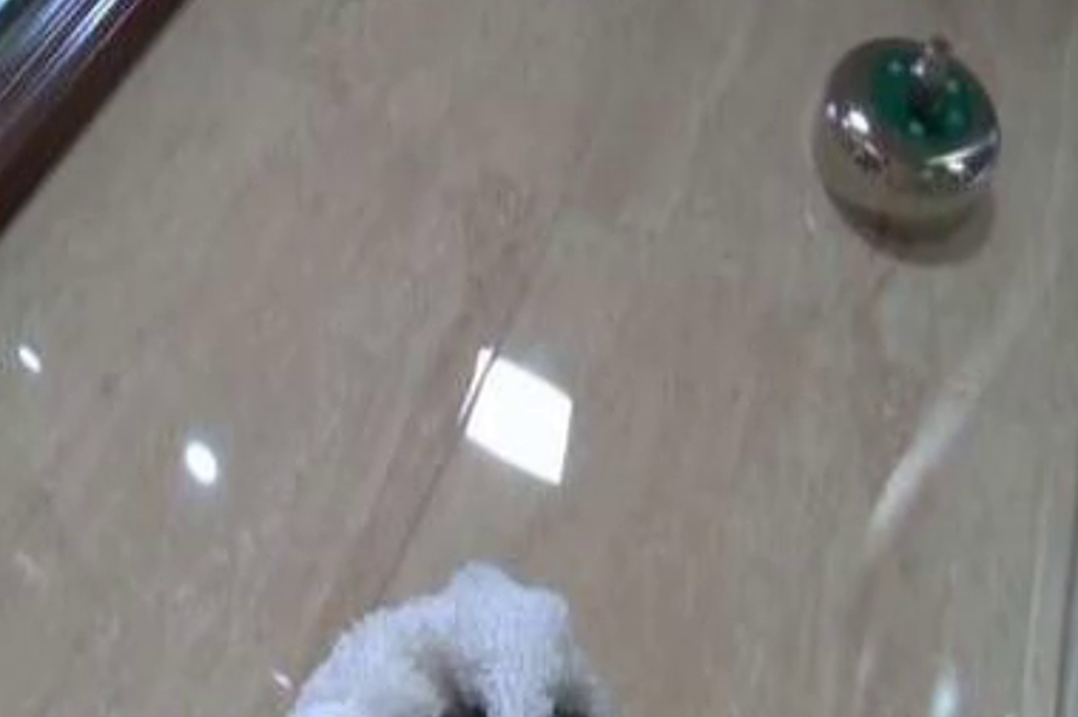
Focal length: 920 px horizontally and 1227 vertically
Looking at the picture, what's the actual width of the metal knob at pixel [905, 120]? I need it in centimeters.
Approx. 9.1 centimeters.
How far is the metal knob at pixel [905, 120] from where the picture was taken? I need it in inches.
Approx. 18.4 inches.
